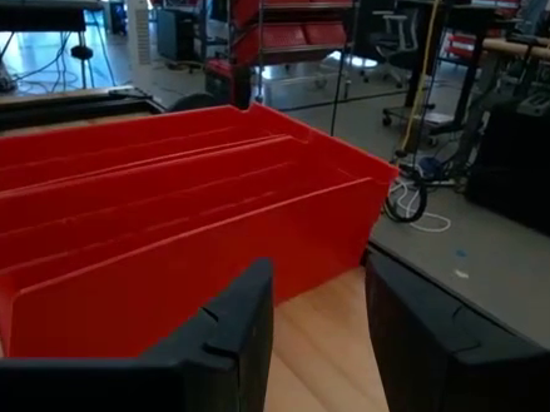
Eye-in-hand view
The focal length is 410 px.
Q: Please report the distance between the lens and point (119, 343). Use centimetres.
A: Maybe 23.2 cm.
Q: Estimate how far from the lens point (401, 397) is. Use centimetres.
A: Roughly 7.9 cm.
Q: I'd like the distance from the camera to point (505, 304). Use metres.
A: Somewhere near 1.675 m.
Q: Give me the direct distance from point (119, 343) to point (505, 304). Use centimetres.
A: They're about 180.6 cm apart.
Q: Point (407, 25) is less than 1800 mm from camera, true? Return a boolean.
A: false
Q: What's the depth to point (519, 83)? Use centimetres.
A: 249.8 cm.
